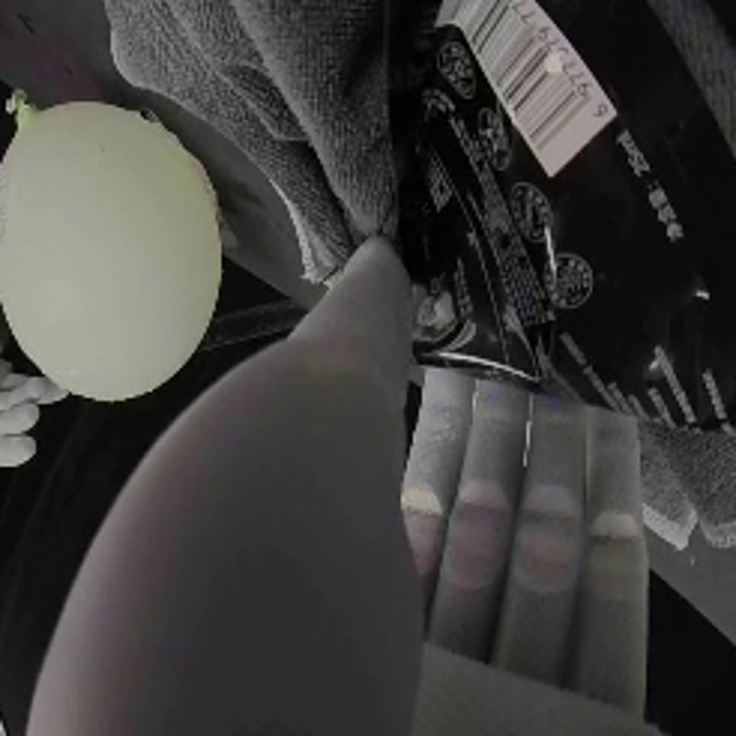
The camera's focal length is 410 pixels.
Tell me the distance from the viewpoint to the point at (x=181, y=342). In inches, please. 10.4 in
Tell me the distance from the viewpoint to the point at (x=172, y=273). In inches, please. 9.4 in
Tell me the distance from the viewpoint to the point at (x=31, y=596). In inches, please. 34.8 in
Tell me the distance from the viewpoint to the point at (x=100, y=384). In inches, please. 9.4 in
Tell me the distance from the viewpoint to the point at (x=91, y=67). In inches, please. 8.6 in
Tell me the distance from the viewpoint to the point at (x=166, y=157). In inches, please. 9.1 in
